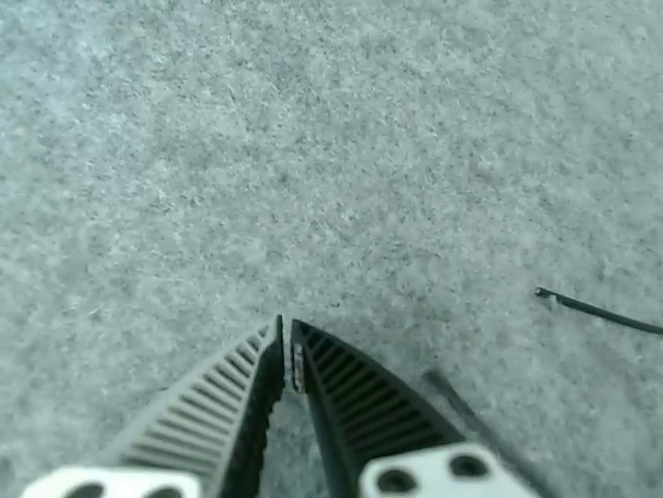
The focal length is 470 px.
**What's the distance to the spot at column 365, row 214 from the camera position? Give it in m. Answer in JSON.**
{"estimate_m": 0.178}

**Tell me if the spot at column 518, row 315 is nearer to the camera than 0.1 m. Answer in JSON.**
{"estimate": false}

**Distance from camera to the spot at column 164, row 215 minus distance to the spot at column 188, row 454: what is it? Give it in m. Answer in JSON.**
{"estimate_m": 0.074}

